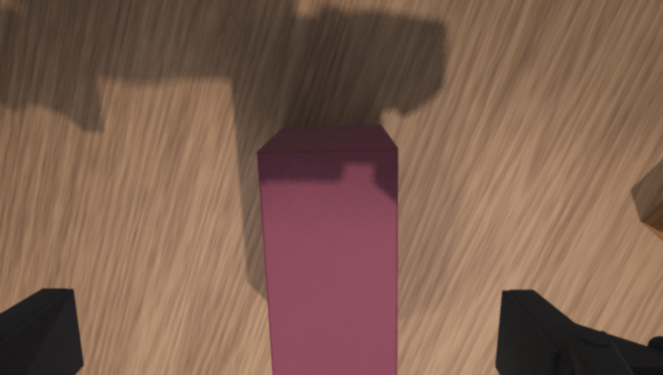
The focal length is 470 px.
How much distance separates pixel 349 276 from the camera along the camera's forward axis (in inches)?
5.50

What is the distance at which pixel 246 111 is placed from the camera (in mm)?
187

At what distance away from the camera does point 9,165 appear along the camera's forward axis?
0.638 ft

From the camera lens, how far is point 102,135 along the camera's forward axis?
190 mm

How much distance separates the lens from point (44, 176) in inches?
7.69

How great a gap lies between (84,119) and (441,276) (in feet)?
0.533

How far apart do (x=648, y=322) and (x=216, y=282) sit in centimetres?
19.1

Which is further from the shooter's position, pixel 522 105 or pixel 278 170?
pixel 522 105

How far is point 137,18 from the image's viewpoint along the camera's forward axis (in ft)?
0.587

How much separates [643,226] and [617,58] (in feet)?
0.232

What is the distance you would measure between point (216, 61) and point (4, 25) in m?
0.083

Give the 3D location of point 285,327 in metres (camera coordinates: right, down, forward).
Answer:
(-0.014, 0.043, 0.144)

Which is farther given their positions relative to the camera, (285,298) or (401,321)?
(401,321)

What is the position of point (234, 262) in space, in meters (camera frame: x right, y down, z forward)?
(-0.042, 0.033, 0.203)

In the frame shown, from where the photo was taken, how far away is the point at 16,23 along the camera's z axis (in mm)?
180

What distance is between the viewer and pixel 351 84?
0.602 feet

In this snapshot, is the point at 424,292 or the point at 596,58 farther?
the point at 424,292
